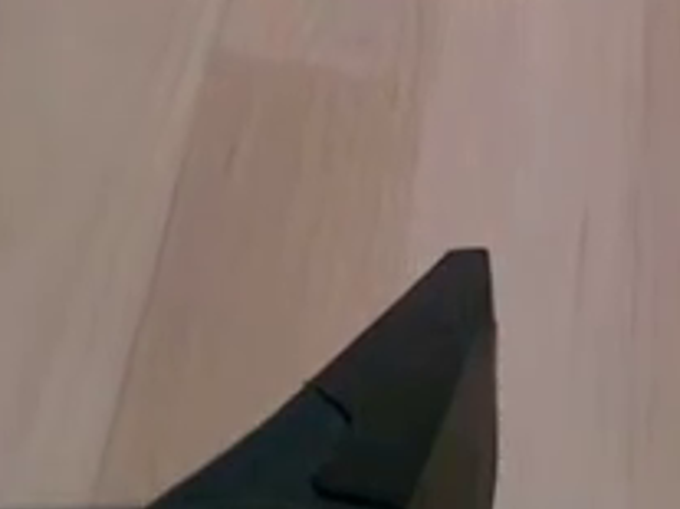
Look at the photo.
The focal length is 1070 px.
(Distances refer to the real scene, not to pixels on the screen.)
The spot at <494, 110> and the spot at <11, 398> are 10.9 cm apart.
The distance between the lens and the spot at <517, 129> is 22.6 cm.
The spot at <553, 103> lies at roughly 22.9 cm from the camera.
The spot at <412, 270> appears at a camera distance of 21.3 cm.
